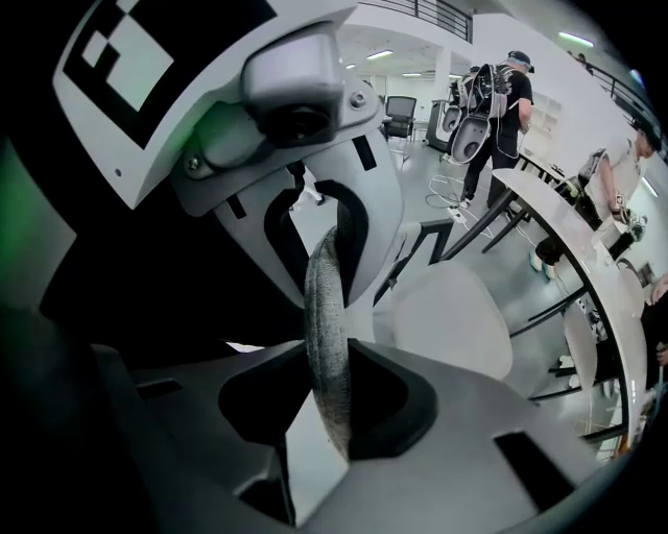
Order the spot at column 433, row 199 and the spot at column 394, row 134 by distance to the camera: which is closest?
It's the spot at column 433, row 199.
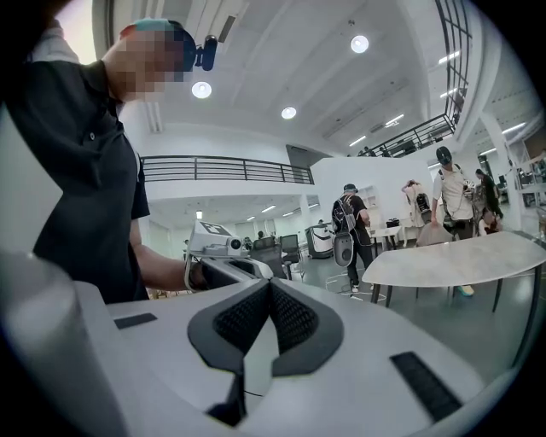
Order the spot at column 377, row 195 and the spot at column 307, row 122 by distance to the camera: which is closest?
It's the spot at column 377, row 195.
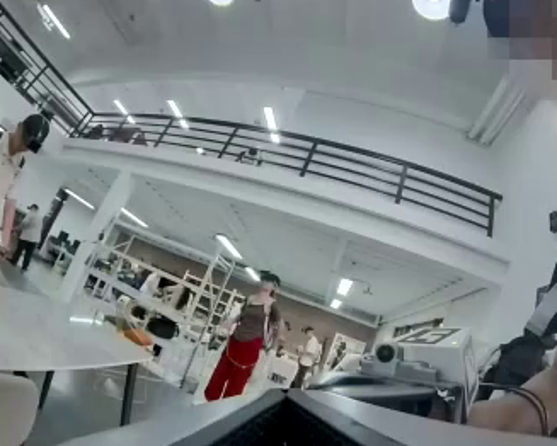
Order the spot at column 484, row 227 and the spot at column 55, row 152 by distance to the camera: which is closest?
It's the spot at column 484, row 227.
